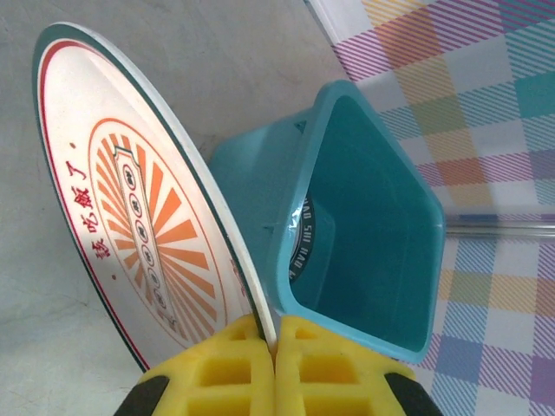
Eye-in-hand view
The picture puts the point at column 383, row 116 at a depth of 725 mm.
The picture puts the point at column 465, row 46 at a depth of 543 mm.
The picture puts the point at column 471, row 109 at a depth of 633 mm.
